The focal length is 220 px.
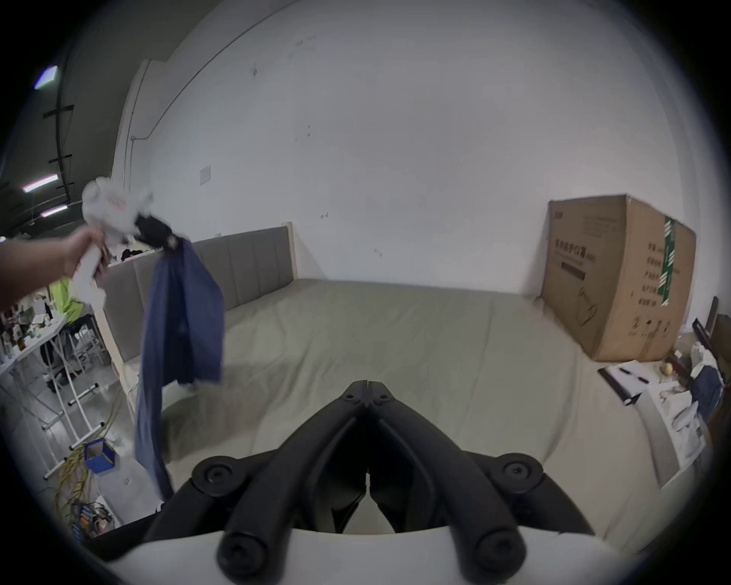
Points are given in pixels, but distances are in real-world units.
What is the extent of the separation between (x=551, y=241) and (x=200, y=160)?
9.432ft

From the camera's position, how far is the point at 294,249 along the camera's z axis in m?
1.400

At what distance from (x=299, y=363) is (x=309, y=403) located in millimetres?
149

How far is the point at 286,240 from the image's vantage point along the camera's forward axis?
1.306m

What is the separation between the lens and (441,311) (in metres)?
0.820

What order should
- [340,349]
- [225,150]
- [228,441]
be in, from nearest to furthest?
1. [228,441]
2. [340,349]
3. [225,150]

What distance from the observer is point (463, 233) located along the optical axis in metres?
1.000

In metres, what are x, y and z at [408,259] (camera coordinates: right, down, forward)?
(0.236, -0.181, 1.151)

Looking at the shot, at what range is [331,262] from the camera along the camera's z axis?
4.381 ft

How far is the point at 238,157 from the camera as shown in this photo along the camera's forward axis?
1.329 m

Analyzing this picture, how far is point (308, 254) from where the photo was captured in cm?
137.4

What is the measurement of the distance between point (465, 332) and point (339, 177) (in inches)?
41.22

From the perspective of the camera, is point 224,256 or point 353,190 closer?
point 224,256

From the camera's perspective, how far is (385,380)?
1.553 ft

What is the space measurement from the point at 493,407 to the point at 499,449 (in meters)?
0.103

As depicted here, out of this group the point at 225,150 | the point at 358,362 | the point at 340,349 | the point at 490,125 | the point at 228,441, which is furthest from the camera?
the point at 225,150

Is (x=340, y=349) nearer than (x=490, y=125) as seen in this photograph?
Yes

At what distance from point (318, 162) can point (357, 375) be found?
1213 mm

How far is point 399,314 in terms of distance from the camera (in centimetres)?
81.3

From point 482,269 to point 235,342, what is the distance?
1156 millimetres

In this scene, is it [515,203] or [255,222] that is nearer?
[515,203]

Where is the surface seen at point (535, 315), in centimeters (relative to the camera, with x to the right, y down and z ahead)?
(69.9, 9.5, 71.1)

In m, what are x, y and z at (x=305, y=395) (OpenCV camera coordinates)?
(-0.130, 0.226, 0.430)
